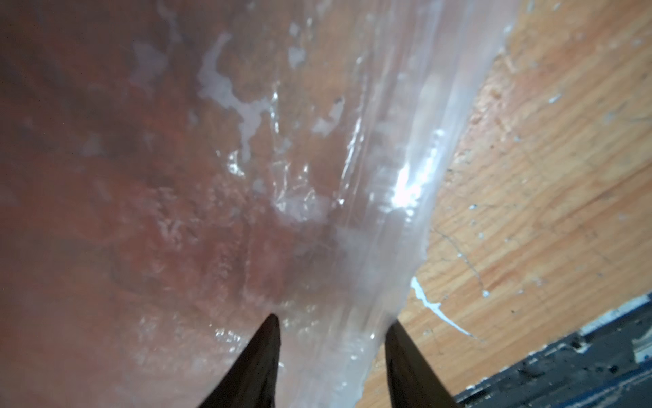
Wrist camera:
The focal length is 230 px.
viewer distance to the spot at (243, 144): 77 mm
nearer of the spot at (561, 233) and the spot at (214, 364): the spot at (561, 233)
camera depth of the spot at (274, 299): 103 mm
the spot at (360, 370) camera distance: 123 mm
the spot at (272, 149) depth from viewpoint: 78 mm
